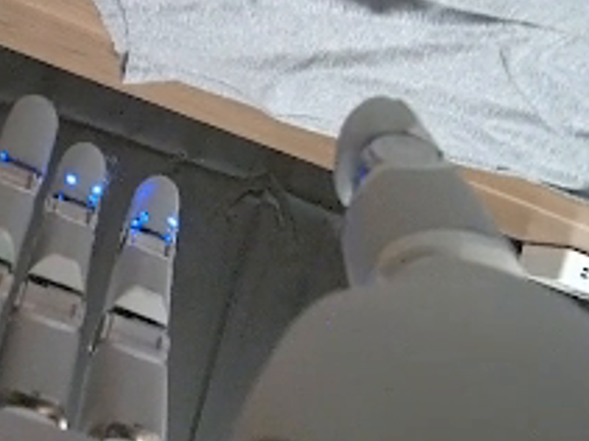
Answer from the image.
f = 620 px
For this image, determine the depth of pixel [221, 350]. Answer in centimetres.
80.8cm
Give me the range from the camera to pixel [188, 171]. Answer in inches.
30.9in
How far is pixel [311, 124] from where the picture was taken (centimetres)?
59.2cm
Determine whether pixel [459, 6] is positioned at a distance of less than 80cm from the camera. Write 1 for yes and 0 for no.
1
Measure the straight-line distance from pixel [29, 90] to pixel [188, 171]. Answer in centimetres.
22.0cm
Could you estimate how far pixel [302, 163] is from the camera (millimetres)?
875mm
